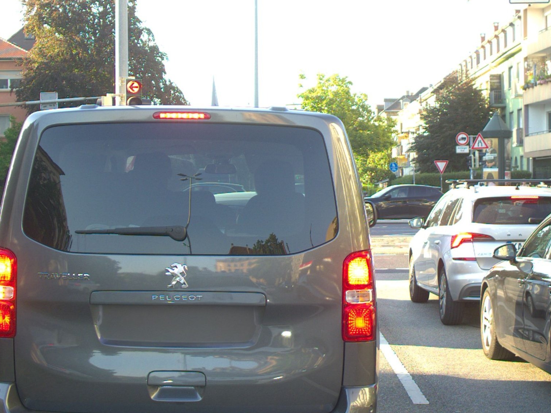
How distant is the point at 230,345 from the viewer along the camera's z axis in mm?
5510

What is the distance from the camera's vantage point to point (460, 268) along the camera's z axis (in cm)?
1331

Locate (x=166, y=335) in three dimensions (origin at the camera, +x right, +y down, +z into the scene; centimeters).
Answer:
(-49, 57, 556)

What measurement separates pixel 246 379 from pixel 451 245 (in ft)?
29.0

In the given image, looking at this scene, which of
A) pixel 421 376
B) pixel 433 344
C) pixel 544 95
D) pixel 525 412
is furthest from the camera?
pixel 544 95

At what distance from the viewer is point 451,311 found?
13.9 m

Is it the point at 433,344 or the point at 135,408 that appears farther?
the point at 433,344

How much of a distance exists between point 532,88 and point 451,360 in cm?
6369

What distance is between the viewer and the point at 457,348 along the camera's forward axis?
12.0m

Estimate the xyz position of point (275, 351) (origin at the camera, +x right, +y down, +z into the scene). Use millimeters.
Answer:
(1, 632, 5486)

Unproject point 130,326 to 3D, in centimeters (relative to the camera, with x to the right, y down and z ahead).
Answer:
(-65, 53, 556)

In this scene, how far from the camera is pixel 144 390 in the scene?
17.9ft

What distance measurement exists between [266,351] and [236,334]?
0.50 feet

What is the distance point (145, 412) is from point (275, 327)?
68 cm

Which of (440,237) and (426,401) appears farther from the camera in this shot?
(440,237)

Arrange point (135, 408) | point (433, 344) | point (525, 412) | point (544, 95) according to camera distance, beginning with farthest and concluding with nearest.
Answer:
point (544, 95)
point (433, 344)
point (525, 412)
point (135, 408)

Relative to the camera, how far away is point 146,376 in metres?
5.49

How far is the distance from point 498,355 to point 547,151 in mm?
61360

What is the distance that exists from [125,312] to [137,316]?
64 mm

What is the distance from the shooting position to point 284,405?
5489 mm

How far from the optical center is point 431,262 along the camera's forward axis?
1547cm

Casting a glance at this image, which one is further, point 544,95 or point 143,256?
point 544,95

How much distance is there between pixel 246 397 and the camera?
5.48 meters
